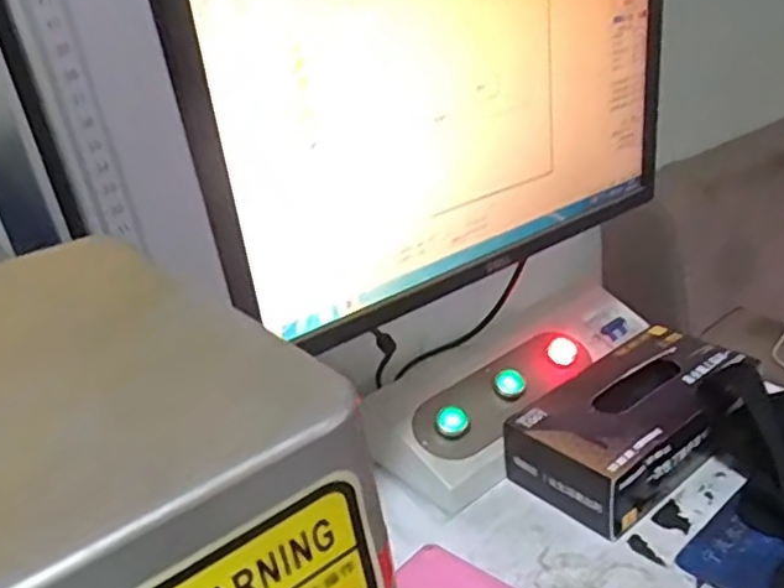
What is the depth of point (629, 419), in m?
0.628
